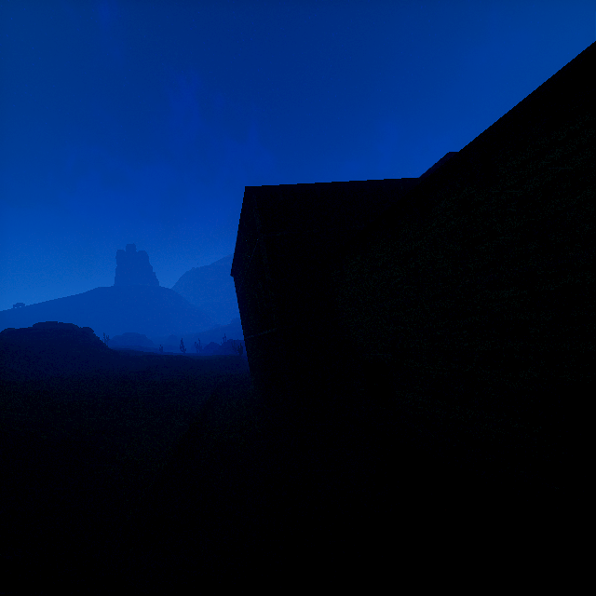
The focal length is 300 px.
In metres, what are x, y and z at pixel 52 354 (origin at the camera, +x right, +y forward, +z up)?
(-33.22, 40.34, -7.63)

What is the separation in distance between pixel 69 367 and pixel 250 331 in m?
32.4

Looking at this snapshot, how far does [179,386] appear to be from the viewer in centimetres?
3144

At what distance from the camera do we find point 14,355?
1356 inches

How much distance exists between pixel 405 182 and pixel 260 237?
8.13m

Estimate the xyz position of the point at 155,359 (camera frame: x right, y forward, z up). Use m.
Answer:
(-23.61, 49.22, -10.23)

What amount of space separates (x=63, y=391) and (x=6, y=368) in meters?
16.2

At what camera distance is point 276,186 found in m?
13.0

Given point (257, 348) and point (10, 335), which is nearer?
point (257, 348)

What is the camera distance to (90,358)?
43375 millimetres

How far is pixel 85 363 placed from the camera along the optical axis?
4181 cm

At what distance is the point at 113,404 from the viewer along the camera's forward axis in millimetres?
21484

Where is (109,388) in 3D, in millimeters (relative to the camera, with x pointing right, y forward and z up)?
(-15959, 25219, -7684)

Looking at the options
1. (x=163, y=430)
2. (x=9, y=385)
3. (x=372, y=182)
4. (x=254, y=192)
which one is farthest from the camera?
(x=9, y=385)

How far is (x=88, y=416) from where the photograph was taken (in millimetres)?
17359

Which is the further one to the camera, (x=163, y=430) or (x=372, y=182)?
(x=163, y=430)

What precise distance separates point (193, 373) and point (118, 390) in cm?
1582

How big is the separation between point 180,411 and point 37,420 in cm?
950

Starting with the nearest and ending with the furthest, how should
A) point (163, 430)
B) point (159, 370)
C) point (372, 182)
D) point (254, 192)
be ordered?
point (254, 192) < point (372, 182) < point (163, 430) < point (159, 370)

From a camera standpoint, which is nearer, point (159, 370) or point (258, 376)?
point (258, 376)

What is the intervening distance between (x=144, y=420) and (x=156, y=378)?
1770 centimetres

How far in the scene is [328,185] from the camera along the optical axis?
13891mm

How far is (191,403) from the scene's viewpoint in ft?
86.9
